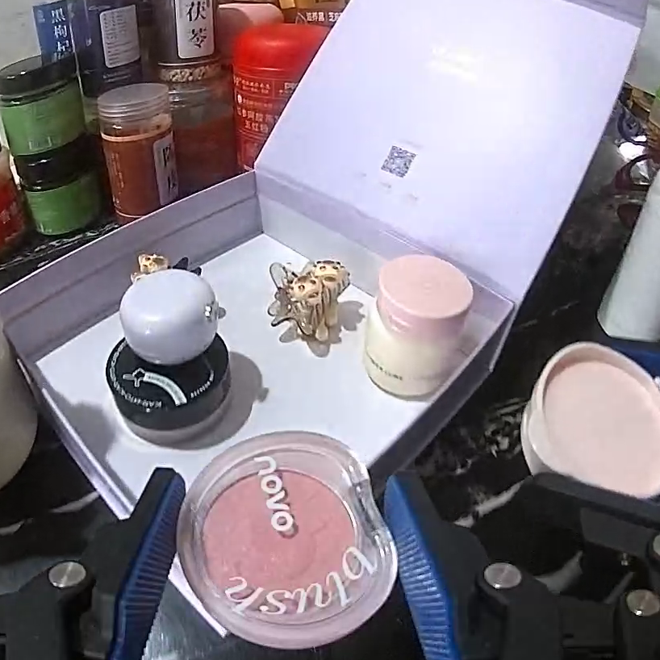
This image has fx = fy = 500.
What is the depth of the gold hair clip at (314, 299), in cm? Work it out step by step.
True size ~ 4.1 cm
Edges: (273, 298), (338, 301)
Size in pixels = sqrt((338 - 273)**2 + (301 - 298)**2) = 65 px
Depth = focal length * true size / size in pixels = 500 * 4.1 / 65 = 31.5 cm
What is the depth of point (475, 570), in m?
0.080
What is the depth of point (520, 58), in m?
0.259
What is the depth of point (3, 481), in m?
0.228
